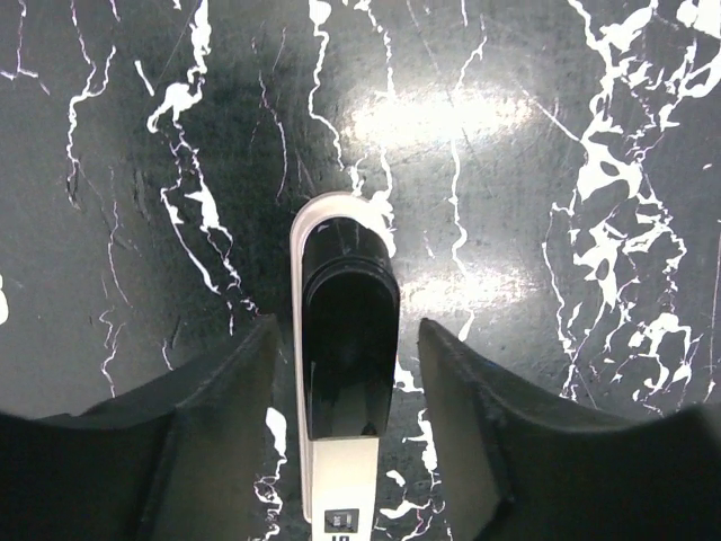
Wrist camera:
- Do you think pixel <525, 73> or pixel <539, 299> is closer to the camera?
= pixel <525, 73>
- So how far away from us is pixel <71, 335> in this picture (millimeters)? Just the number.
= 175
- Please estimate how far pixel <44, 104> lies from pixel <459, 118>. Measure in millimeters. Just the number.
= 146
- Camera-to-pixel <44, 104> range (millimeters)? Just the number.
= 149
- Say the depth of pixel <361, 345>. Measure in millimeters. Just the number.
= 123
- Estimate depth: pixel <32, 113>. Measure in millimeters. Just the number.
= 150
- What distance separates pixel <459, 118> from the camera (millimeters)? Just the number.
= 165
